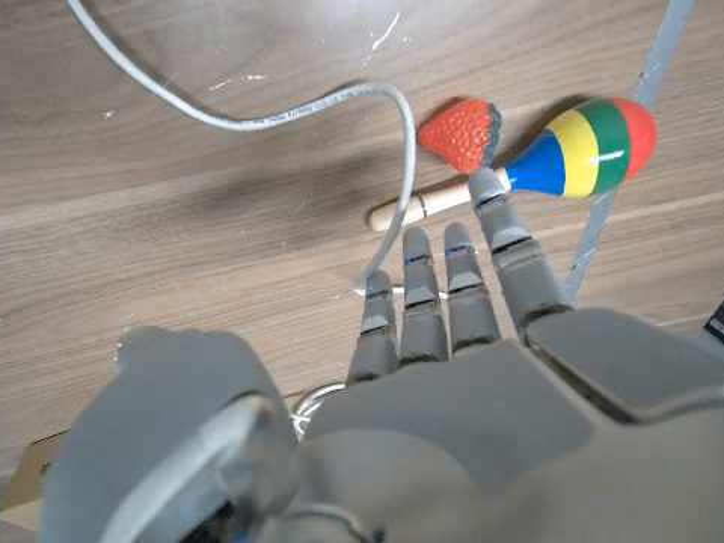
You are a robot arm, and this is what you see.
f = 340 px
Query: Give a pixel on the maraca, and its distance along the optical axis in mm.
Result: <575, 150>, 224 mm
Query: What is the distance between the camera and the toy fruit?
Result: Close to 218 mm.
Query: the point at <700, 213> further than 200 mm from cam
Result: Yes.
